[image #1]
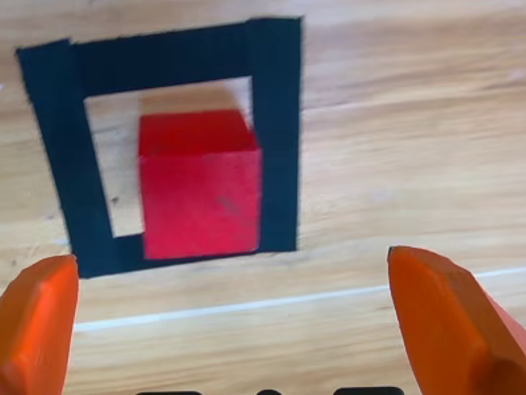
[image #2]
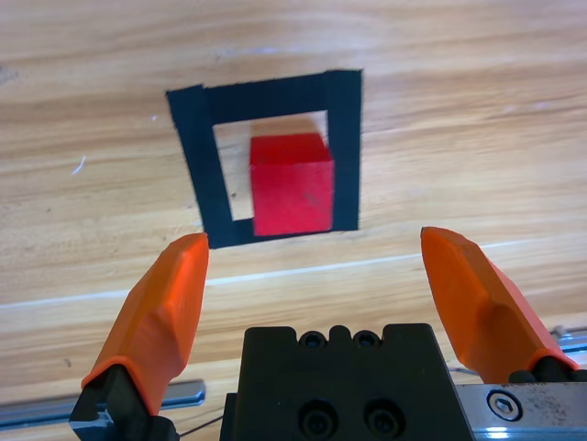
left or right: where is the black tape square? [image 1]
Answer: left
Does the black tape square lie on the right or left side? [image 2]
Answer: left
